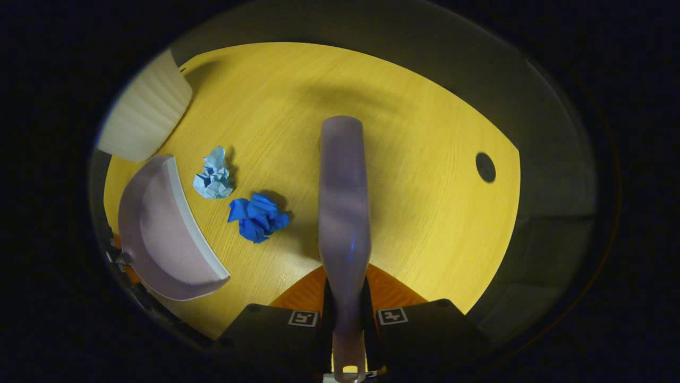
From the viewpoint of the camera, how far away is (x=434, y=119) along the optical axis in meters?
0.183

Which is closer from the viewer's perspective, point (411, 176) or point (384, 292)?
point (384, 292)

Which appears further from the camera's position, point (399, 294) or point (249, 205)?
point (249, 205)

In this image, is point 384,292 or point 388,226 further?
point 388,226

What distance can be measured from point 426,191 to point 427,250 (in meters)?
0.077

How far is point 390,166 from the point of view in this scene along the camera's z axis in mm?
173

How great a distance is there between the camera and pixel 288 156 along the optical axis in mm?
164

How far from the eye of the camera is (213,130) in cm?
15.6

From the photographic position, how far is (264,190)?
0.160 m

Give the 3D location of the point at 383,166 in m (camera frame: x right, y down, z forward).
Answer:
(0.045, -0.035, 0.173)

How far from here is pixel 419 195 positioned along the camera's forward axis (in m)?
0.173

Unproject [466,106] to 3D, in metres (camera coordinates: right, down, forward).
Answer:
(0.219, -0.176, 0.195)

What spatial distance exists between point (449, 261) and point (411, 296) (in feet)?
0.449

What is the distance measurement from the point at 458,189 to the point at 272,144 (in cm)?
22.8

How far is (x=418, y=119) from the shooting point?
7.09 inches

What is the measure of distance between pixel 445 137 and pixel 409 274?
0.201m

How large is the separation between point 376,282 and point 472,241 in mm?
177

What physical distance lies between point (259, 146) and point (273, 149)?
0.057ft

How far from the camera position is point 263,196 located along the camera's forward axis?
14.2 centimetres

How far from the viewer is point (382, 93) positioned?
7.05 inches

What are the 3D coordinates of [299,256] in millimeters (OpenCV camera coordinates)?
(-42, 70, 160)
